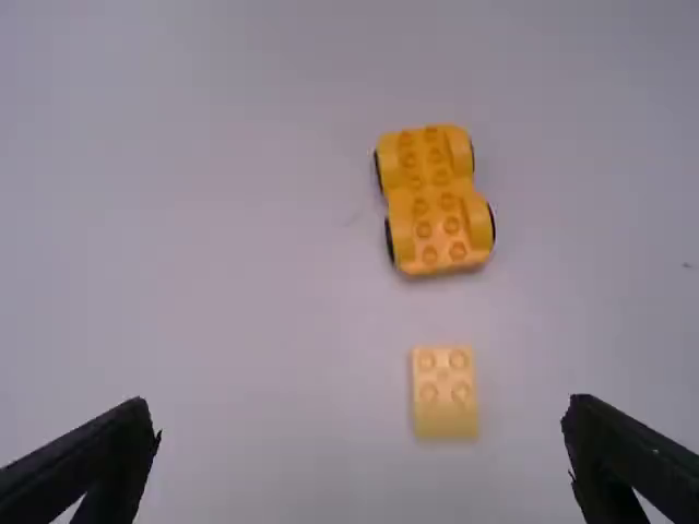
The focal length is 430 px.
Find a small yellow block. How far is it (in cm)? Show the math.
Location: (445, 406)
Edge pixels: (442, 346), (446, 439)
Span in pixels = sqrt((446 - 442)^2 + (439 - 346)^2) = 93 px
Physical span ≈ 4.8 cm
Depth = focal length * physical span / span in pixels = 430 * 4.8 / 93 = 22.2 cm
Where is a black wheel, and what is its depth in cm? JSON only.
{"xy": [389, 237], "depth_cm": 24.5}
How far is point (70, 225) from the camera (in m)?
0.304
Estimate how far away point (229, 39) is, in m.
0.344
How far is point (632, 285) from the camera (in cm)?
23.9
